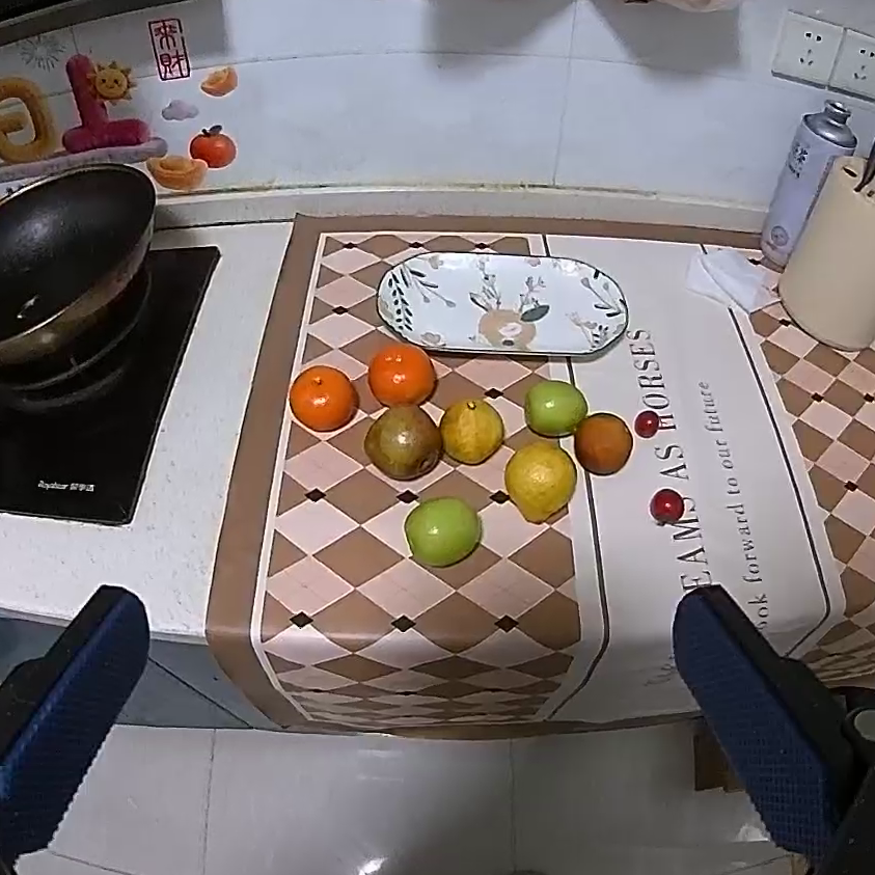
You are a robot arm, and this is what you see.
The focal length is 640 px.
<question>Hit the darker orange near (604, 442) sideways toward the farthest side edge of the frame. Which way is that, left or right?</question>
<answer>Left.</answer>
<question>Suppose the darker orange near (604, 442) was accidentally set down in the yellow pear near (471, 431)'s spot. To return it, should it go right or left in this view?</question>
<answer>Right.</answer>
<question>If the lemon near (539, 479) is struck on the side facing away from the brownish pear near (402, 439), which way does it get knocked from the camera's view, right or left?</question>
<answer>Left.</answer>
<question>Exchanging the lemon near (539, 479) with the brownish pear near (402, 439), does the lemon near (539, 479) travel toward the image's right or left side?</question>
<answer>Left.</answer>
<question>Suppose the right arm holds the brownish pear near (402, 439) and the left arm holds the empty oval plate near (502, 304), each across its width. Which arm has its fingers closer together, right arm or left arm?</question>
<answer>Right arm.</answer>
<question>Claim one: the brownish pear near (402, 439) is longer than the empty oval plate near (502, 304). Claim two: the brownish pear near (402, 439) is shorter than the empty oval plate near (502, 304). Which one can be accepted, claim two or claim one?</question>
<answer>Claim two.</answer>
